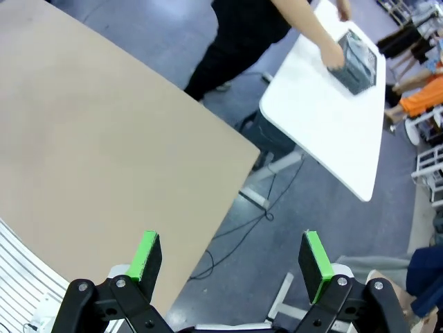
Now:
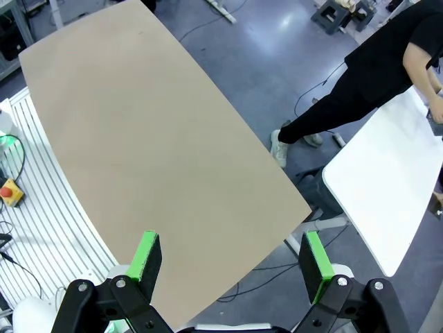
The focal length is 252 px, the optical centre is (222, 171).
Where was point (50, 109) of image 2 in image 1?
out of view
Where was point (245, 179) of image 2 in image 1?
[172, 135]
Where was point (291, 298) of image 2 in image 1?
[269, 251]
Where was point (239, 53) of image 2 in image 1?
[146, 19]
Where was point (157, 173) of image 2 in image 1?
[71, 160]
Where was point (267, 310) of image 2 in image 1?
[250, 271]
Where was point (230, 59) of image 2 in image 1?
[137, 28]
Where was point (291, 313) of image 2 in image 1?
[275, 267]
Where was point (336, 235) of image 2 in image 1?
[295, 174]
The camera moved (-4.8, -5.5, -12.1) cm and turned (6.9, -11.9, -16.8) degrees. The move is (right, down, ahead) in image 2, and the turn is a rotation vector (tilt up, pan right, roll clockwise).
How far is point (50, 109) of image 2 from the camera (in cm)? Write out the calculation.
In image 1: out of view, so can't triangulate
Estimated depth ≈ 70.1 cm
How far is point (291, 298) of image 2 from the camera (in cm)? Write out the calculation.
In image 1: (269, 251)
Lens distortion: too large to triangulate
Estimated depth ≈ 162.2 cm
